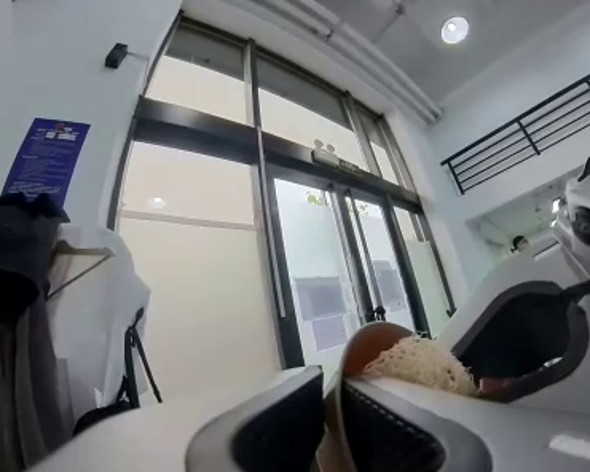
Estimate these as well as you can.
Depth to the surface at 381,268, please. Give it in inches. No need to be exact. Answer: About 89 inches
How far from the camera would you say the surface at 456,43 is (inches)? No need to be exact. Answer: About 139 inches
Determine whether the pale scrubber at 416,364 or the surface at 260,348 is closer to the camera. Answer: The pale scrubber at 416,364
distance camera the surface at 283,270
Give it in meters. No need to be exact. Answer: About 1.60 meters
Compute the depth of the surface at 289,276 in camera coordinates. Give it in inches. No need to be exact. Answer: About 65 inches
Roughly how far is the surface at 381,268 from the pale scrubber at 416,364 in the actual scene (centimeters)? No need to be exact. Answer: About 234 centimeters
